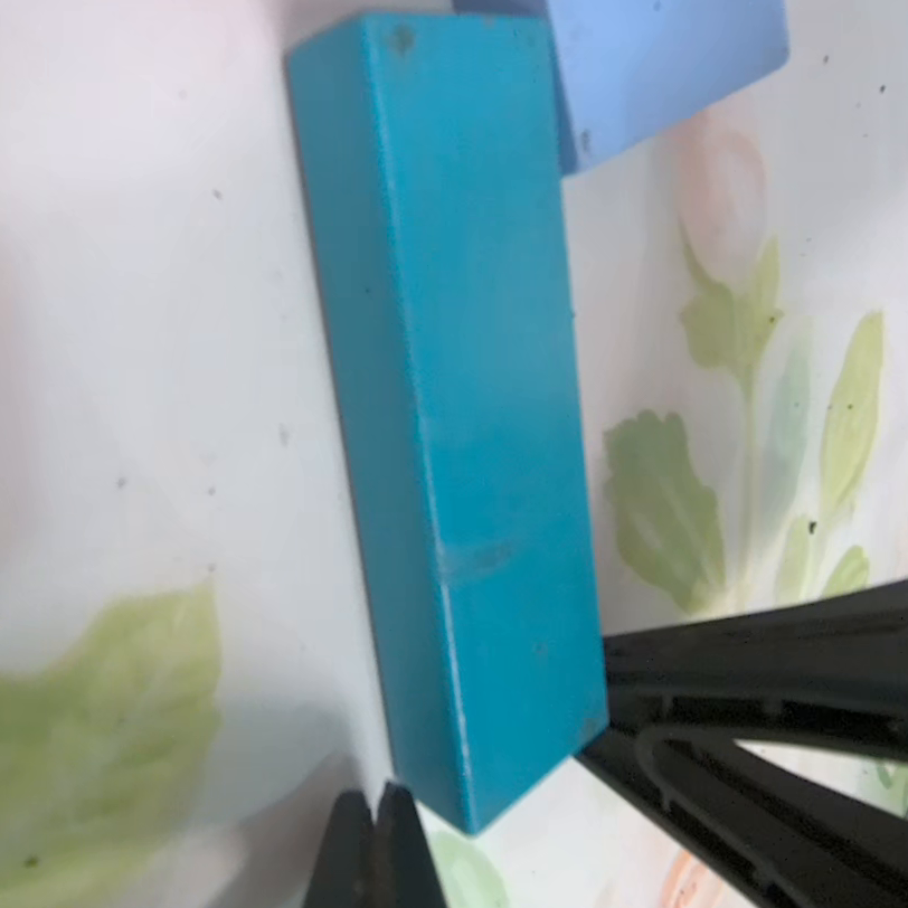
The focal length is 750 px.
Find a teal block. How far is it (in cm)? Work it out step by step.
Pixel: (423, 98)
Endpoints: (415, 14), (483, 825)
Span in pixels = sqrt((483 - 415)**2 + (825 - 14)**2) = 814 px
Real span ~ 9.0 cm
Distance = focal length * real span / span in pixels = 750 * 9.0 / 814 = 8.3 cm
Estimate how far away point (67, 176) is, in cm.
7.2
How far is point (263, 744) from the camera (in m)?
0.093
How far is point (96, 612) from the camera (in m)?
0.078
